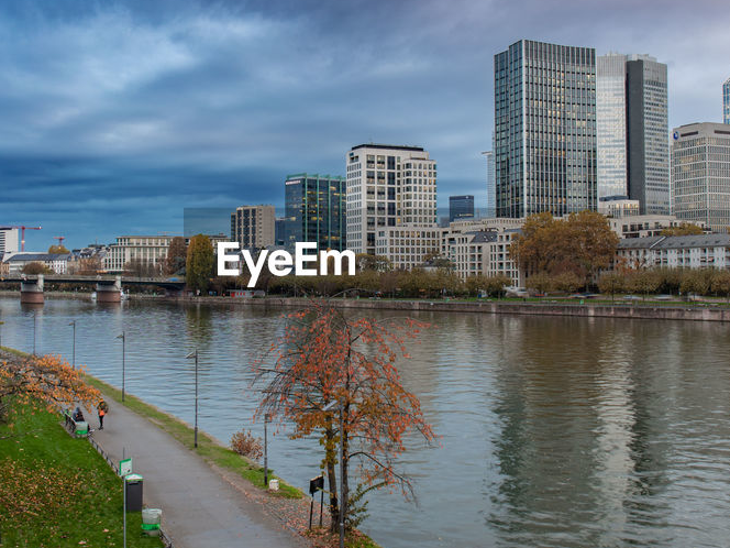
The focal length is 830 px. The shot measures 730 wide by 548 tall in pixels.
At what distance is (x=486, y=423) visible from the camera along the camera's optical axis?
41910mm

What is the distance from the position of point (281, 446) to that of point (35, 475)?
41.3ft

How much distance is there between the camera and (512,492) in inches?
1140

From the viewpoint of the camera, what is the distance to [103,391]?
5151 centimetres

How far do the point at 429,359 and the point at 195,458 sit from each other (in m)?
42.6

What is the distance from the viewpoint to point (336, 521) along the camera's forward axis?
22.2 meters

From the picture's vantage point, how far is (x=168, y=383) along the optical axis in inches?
2368

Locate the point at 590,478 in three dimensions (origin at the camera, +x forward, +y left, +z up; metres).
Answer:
(30.68, -8.46, -7.63)

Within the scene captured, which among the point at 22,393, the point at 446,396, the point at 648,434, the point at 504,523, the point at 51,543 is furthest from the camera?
the point at 446,396

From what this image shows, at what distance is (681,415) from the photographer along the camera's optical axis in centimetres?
4327

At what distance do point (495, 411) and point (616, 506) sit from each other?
18.5m

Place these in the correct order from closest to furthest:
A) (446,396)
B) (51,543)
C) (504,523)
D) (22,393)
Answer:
(51,543) → (504,523) → (22,393) → (446,396)

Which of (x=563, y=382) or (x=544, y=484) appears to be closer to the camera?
(x=544, y=484)

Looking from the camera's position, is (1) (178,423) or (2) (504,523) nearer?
(2) (504,523)

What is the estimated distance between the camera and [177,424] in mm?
40812

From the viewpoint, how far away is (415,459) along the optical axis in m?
34.2

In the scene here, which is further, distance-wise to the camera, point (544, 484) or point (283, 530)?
point (544, 484)

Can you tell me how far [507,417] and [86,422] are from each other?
20.8 m

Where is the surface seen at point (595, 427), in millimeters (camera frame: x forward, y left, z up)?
(40344, -11360, -7555)

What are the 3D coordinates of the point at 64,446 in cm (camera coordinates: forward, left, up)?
(3321, 1185, -680)

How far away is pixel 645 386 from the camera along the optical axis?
53808 millimetres

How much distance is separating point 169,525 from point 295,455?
13.5m

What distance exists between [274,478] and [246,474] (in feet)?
3.60
